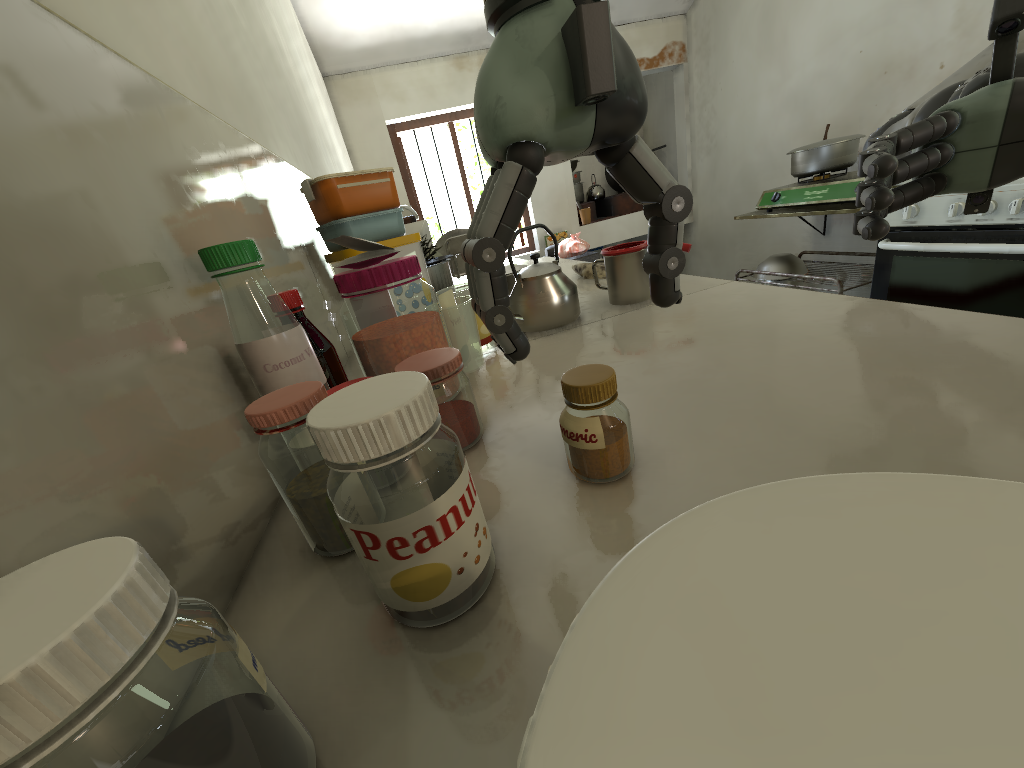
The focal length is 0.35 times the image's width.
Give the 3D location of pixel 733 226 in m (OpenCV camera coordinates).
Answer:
(1.593, -1.133, 2.824)

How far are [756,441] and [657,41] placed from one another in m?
3.478

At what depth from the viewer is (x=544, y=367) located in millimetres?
527

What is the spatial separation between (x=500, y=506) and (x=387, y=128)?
298.5 cm

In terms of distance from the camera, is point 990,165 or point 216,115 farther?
point 216,115

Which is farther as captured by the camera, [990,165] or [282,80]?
[282,80]

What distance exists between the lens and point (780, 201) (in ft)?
6.281

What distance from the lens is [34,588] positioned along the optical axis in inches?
4.62

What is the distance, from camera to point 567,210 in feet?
9.597

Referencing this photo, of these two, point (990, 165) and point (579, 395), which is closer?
point (579, 395)

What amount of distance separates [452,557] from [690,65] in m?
3.700

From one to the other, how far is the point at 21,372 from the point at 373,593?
8.09 inches

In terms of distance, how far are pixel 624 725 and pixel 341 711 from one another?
21.9cm

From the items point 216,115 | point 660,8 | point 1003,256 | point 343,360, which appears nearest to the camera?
point 216,115

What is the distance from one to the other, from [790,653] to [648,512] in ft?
0.781

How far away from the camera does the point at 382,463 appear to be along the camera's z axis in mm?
179

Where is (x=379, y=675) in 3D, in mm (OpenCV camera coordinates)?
(-67, 148, 199)

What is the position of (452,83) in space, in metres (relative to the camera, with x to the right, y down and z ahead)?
(-0.377, -1.903, 2.487)

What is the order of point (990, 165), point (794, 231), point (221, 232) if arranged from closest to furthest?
point (990, 165) → point (221, 232) → point (794, 231)

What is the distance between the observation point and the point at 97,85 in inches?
11.55

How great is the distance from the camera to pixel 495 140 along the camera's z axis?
194mm

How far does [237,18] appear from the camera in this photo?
0.792m

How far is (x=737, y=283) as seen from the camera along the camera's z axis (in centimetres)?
68.4
